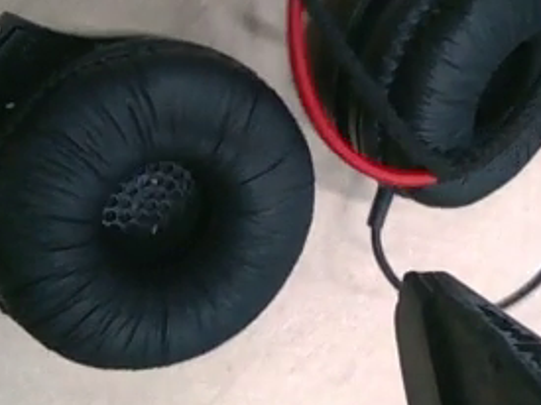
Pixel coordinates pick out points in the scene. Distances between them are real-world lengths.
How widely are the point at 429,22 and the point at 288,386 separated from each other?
0.140 m

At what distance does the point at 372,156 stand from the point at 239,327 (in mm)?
47

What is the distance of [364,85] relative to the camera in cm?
17.6

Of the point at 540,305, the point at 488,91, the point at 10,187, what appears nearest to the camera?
the point at 10,187

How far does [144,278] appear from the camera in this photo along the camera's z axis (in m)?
0.168

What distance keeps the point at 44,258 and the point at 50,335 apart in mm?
17

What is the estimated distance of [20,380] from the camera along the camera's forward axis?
0.215m

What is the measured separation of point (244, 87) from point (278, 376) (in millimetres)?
131

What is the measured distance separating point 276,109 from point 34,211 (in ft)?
0.165

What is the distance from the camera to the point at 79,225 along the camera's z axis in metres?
0.156

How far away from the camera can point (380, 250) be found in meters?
0.255

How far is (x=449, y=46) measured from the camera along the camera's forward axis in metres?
0.174

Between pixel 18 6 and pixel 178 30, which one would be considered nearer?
pixel 18 6

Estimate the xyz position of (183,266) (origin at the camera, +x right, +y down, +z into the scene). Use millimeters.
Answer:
(-18, 13, 172)

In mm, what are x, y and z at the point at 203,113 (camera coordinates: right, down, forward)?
(-13, -17, 158)

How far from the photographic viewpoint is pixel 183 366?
244 mm

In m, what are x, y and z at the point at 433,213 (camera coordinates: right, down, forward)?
(0.050, 0.003, 0.265)

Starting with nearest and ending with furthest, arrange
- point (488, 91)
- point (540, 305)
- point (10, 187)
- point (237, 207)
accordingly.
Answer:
point (10, 187), point (237, 207), point (488, 91), point (540, 305)

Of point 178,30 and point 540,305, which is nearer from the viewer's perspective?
point 178,30

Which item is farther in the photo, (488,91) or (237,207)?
(488,91)

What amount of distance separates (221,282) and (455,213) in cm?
11.8

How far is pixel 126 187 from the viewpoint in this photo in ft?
0.527

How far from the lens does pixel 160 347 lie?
171 mm
